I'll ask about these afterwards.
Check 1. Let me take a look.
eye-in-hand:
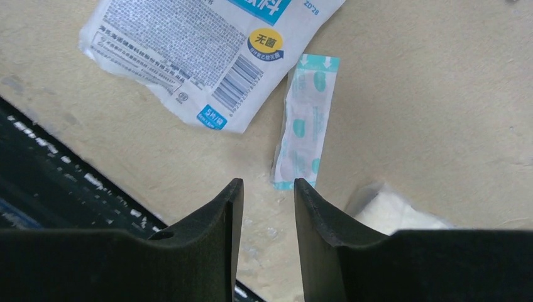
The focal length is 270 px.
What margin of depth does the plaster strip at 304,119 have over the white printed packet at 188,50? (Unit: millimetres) About 27 mm
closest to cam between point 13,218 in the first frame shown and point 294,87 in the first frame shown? Point 294,87 in the first frame shown
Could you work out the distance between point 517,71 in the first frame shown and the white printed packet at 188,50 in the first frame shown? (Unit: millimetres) About 194 mm
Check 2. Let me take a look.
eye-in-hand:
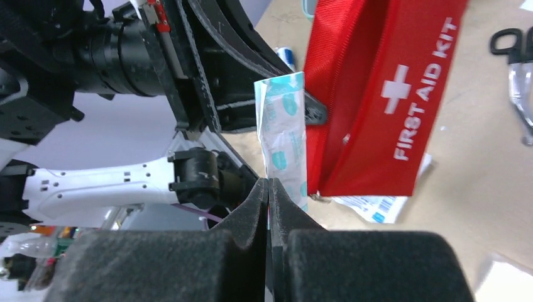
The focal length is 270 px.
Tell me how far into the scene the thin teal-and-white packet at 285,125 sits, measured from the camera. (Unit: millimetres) About 135 mm
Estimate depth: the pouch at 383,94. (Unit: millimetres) About 187 mm
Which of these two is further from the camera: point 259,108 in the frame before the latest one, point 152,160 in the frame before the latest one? Point 152,160 in the frame before the latest one
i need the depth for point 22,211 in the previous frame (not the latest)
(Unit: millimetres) About 193 mm
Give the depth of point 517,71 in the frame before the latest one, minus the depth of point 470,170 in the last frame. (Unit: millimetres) -155 mm
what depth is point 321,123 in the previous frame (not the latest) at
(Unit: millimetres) About 173 mm
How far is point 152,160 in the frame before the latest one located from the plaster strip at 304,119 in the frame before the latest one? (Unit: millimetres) About 105 mm
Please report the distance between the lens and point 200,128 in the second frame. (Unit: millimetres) About 197 mm
